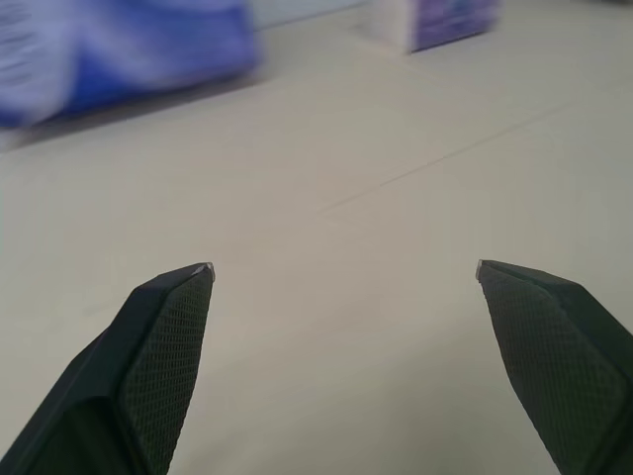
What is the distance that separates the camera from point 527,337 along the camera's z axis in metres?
0.079

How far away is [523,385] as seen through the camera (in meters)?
0.081

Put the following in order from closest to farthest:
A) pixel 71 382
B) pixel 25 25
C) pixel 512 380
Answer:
pixel 71 382
pixel 512 380
pixel 25 25

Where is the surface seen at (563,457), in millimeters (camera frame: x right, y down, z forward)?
(44, 39, 69)

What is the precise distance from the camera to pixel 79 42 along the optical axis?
0.302 meters

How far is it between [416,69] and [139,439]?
15.92 inches

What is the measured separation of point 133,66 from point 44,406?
334 mm

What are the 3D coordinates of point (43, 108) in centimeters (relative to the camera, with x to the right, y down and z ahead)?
(-22.0, -10.5, 30.9)

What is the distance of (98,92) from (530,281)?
357 millimetres

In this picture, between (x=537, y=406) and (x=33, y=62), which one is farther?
(x=33, y=62)

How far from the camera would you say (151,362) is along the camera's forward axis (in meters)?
0.065

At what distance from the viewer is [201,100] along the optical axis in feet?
1.190

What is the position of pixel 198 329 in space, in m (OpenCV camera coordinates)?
(-0.028, 0.021, 0.091)

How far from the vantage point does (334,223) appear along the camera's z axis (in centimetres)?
21.7

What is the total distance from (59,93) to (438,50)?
370 mm

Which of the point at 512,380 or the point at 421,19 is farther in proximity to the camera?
the point at 421,19

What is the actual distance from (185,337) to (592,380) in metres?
0.074

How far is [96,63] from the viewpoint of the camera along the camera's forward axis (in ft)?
1.020

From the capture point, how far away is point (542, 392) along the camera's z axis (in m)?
0.074

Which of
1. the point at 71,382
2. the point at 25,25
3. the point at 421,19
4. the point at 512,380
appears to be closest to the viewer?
the point at 71,382

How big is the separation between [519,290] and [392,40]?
0.421 metres

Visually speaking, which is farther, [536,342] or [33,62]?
[33,62]

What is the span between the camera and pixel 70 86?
308 millimetres
